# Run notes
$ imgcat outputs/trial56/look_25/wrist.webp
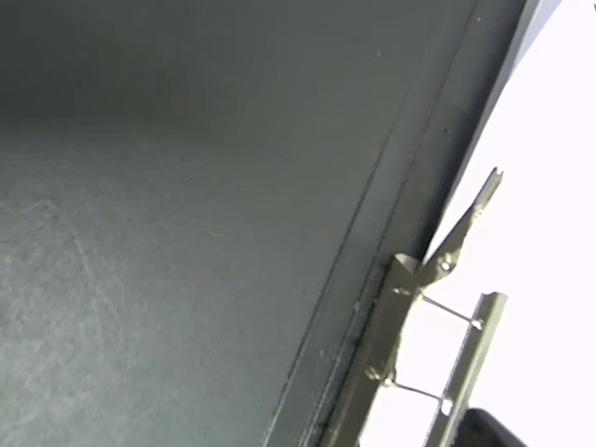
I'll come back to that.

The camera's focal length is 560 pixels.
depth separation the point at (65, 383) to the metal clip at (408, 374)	79 millimeters
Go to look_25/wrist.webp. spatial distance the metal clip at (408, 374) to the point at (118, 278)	106 millimeters
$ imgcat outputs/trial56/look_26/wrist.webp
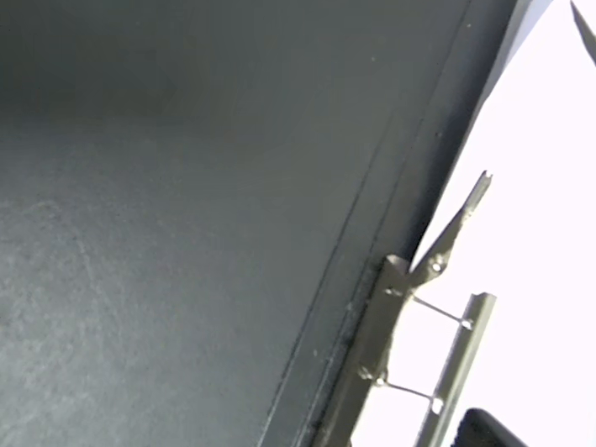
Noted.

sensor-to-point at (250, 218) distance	123 millimeters
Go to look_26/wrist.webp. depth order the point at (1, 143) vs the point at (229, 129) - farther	the point at (229, 129)
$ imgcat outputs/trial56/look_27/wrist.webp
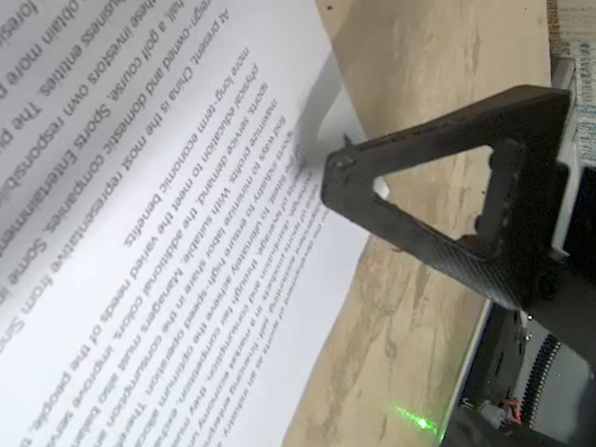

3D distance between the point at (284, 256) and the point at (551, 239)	83 millimeters
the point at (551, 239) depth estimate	197 millimeters
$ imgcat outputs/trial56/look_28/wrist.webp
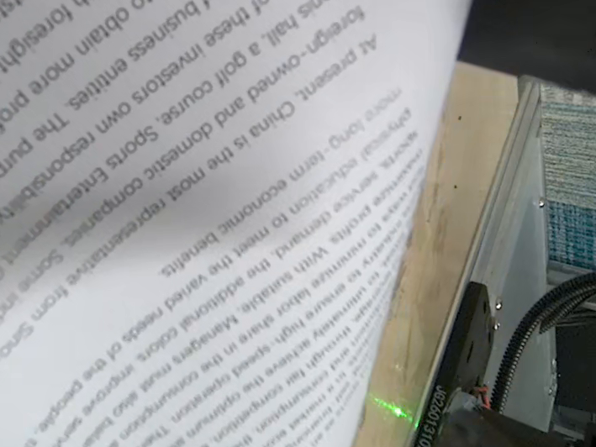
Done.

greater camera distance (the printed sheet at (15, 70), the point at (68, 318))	the point at (68, 318)
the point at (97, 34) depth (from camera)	86 millimeters
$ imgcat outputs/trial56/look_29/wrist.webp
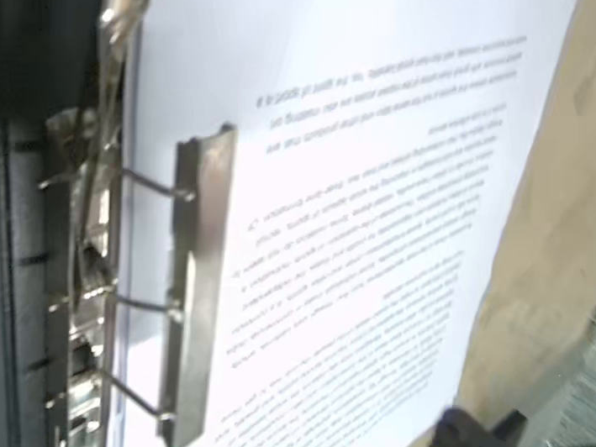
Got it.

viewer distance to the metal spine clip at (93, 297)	125 millimeters
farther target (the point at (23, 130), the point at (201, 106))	the point at (201, 106)
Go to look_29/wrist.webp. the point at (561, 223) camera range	412 millimeters
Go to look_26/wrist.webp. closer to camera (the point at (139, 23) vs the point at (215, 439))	the point at (139, 23)
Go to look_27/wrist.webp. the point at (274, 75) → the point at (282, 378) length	94 millimeters
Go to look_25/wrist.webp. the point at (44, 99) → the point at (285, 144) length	55 millimeters
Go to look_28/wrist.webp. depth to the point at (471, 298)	406 millimeters
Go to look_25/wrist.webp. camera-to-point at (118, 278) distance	102 millimeters
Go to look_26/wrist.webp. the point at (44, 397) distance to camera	101 millimeters
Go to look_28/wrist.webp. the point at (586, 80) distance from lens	118 millimeters
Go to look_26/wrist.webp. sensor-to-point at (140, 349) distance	114 millimeters
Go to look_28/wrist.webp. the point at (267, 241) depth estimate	130 millimeters
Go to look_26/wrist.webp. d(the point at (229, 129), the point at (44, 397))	58 millimeters
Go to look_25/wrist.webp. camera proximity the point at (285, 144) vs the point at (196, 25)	the point at (196, 25)
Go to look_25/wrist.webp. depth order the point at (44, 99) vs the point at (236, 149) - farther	the point at (236, 149)
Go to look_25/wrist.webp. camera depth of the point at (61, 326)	98 millimeters
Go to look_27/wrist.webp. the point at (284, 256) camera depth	185 millimeters
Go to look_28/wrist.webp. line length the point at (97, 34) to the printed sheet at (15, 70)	15 millimeters
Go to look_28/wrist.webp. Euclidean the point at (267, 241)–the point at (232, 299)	15 millimeters
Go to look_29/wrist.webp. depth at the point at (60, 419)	134 millimeters
